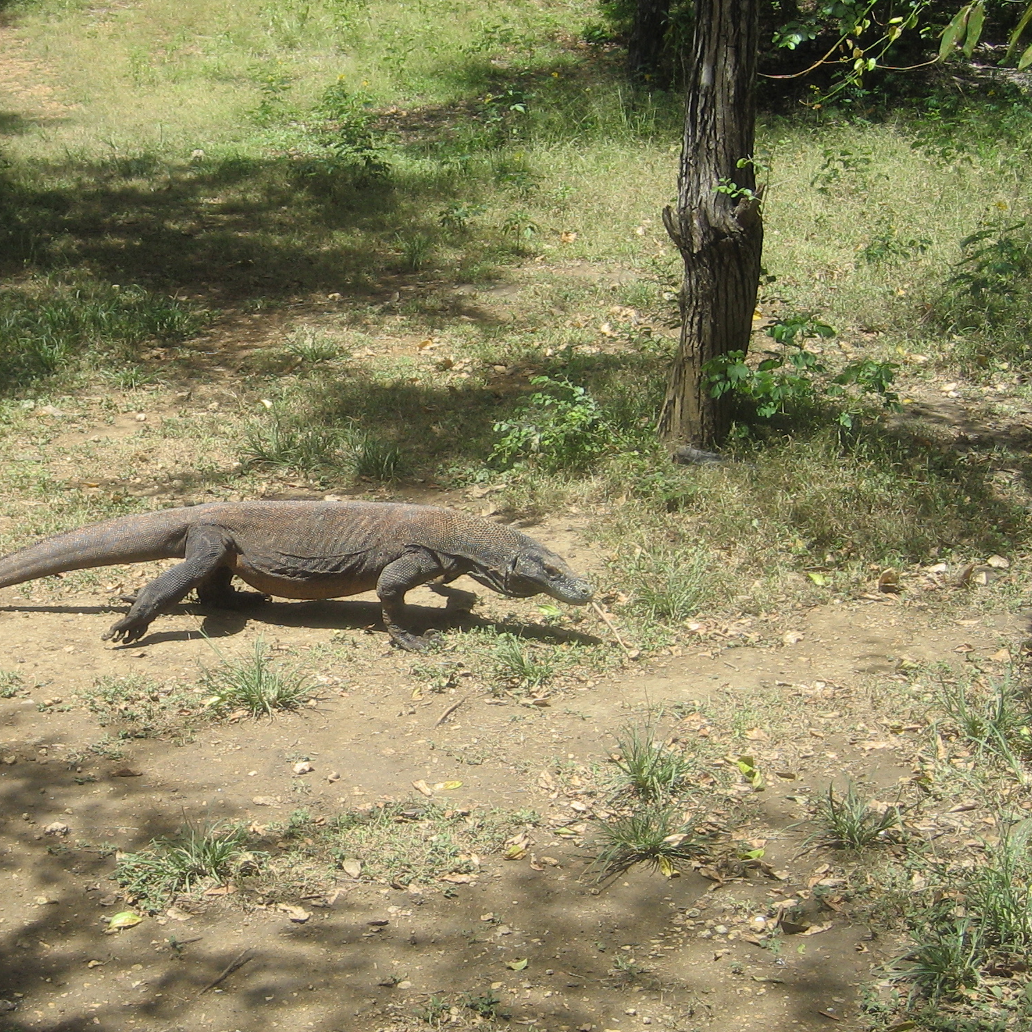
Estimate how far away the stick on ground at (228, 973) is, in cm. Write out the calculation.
Endpoints: (198, 994), (252, 951)
Real span ≈ 19.8 cm
Apparent span = sqrt((252 - 198)^2 + (994 - 951)^2) = 69 px
Focal length ≈ 1210 px
Depth = focal length * real span / apparent span = 1210 * 19.8 / 69 = 347.2 cm
